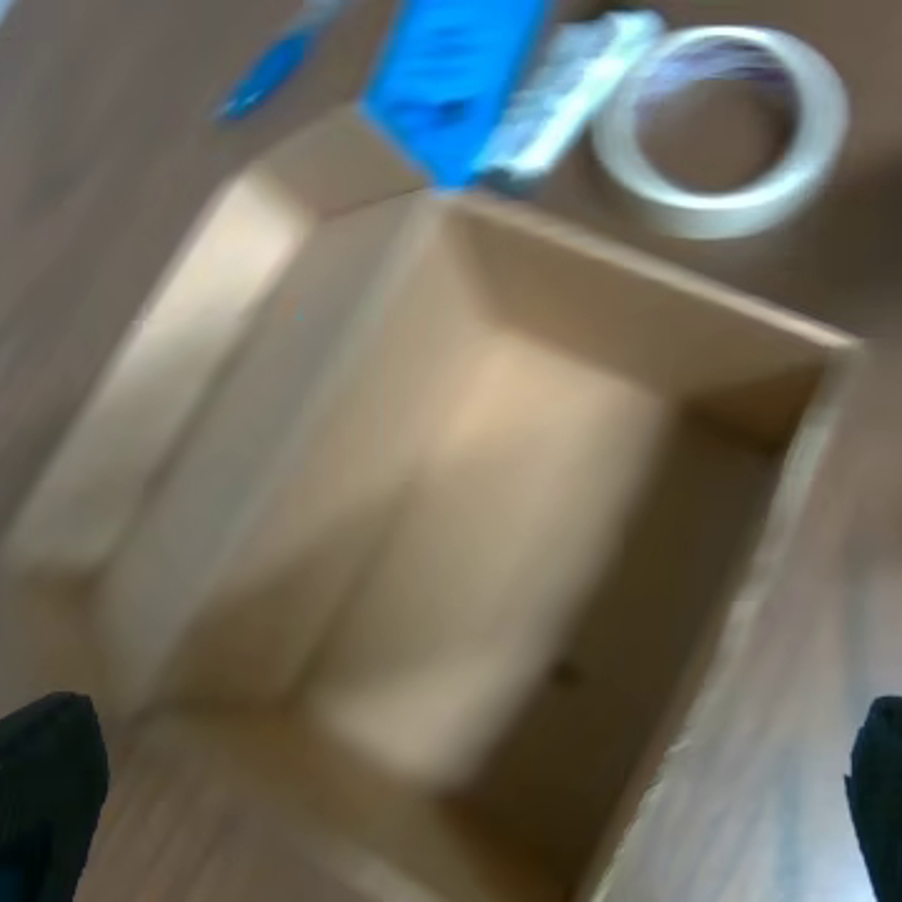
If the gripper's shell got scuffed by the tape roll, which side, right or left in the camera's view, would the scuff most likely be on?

right

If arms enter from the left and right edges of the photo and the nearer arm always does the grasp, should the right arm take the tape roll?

yes

